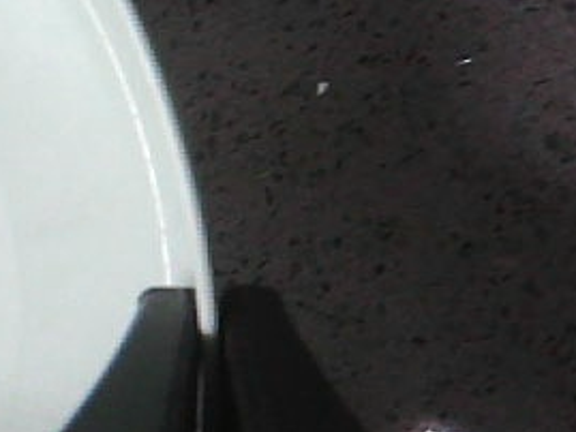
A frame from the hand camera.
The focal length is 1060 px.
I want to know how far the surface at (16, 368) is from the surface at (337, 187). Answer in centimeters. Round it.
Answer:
11 centimeters
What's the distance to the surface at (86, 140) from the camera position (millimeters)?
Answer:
132 millimeters
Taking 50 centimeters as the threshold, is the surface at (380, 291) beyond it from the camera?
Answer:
no
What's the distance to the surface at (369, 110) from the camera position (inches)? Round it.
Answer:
9 inches
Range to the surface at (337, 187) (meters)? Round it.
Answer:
0.24 meters
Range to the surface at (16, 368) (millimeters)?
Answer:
138 millimeters
